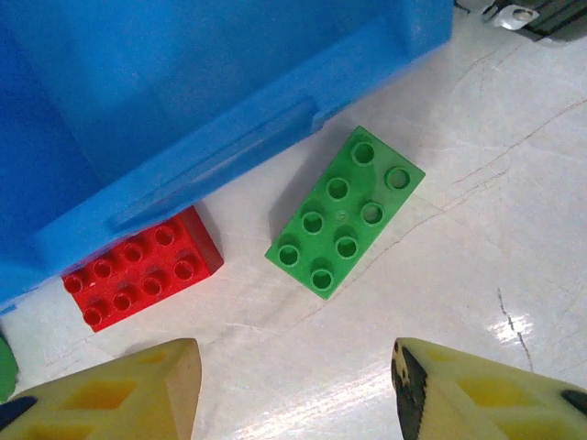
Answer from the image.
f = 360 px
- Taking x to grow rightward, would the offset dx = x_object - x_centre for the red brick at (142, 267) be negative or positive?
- Negative.
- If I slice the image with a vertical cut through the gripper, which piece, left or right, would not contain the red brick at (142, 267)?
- Right.
